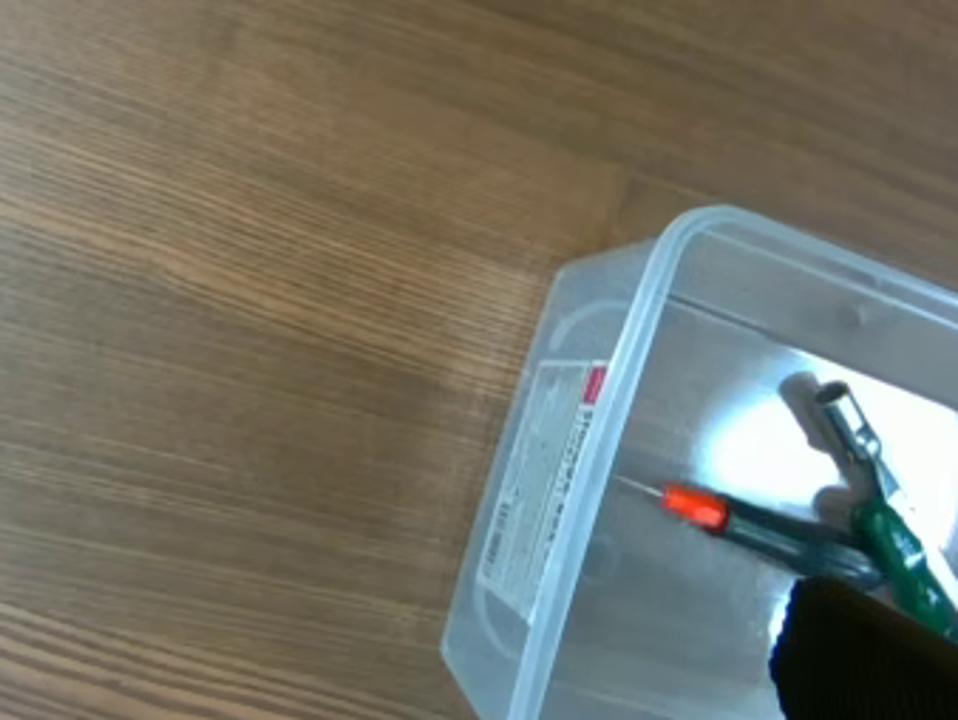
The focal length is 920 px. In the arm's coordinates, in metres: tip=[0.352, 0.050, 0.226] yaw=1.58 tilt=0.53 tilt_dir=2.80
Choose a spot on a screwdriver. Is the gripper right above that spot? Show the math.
Screwdriver: pixel (806, 545)
Where the gripper would land: (216, 413)
Offset right in the image: about 0.239 m
Offset up in the image: about -0.054 m
Image right, in the arm's axes = (cos(yaw), sin(yaw)) = (cos(1.58), sin(1.58)) = (-0.009, 1.000)
Image up, in the arm's axes = (-sin(yaw), cos(yaw)) = (-1.000, -0.009)
Move = offset right * image right + offset up * image up = 0.239 * (-0.009, 1.000) + (-0.054) * (-1.000, -0.009) = (0.052, 0.239) m
Goal = tip + move = (0.352, 0.050) + (0.052, 0.239) = (0.404, 0.289) m
Length of the move = sqrt(0.052^2 + 0.239^2) = 0.245 m
Lined up (within 0.02 m)? 0.245 >= 0.02, so no
